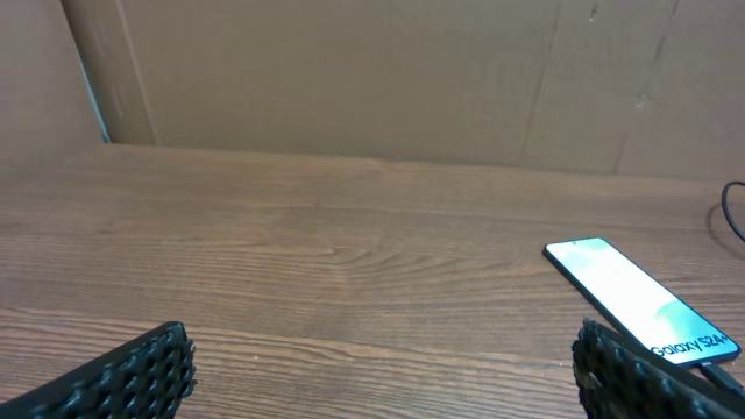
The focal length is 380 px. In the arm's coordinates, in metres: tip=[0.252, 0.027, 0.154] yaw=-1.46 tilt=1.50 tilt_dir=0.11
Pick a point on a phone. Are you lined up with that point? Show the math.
Phone: at (650, 314)
Where the gripper would land if lowered straight down: below the picture
Offset right in the picture ≈ 0.243 m
Offset up in the picture ≈ 0.167 m
Picture right, in the arm's axes = (cos(yaw), sin(yaw)) = (cos(-1.46), sin(-1.46)) = (0.111, -0.994)
Picture up, in the arm's axes = (-sin(yaw), cos(yaw)) = (0.994, 0.111)
Move = offset right × picture right + offset up × picture up = 0.243 × (0.111, -0.994) + 0.167 × (0.994, 0.111) = (0.193, -0.223) m
Goal = tip + move = (0.252, 0.027) + (0.193, -0.223) = (0.445, -0.196) m
Distance to move = √(0.193² + (-0.223)²) = 0.295 m
Lined up (within 0.02 m)? 0.295 ≥ 0.02, so no
